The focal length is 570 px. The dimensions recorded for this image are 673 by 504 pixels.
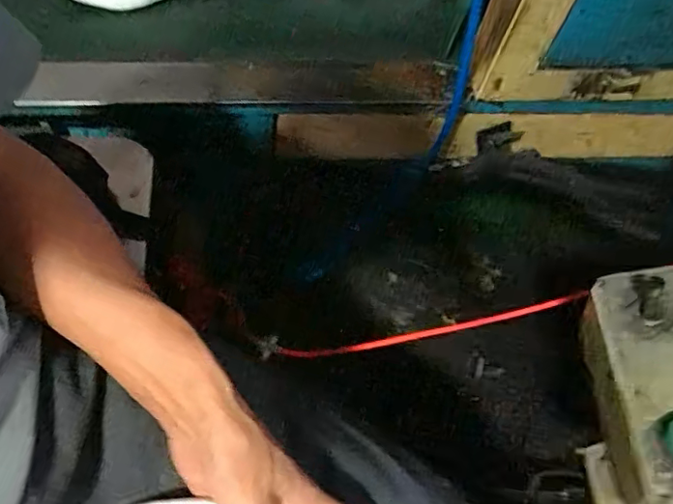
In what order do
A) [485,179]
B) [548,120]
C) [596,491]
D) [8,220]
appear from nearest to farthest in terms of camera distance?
[8,220], [596,491], [548,120], [485,179]

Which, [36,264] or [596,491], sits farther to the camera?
[596,491]

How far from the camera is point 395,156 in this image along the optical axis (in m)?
0.905

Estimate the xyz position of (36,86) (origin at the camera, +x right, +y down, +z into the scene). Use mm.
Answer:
(-452, -249, 806)

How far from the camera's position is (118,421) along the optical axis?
1.392ft

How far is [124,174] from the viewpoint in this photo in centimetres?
69.7

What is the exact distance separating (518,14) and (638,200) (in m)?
0.458

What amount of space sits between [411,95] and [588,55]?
235mm

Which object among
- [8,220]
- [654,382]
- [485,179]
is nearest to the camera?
[8,220]

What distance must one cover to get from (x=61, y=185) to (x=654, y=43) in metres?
0.789

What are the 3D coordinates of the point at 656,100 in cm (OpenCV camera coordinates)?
(47.2, -22.8, 90.3)

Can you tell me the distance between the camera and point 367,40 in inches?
33.37

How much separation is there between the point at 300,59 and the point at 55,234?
0.590 meters

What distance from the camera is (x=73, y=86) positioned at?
822 millimetres

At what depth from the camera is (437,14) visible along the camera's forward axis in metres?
0.928

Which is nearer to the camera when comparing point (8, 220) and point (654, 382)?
point (8, 220)

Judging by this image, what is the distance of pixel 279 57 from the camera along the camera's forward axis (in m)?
0.870

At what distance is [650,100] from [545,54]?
22.2cm

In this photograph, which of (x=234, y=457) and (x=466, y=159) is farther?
(x=466, y=159)

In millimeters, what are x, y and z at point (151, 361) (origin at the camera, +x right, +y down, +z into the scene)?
(-127, 74, 381)

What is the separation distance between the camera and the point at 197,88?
2.674 ft

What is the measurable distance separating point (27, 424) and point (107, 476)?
8.4cm

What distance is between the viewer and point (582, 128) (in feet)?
3.021
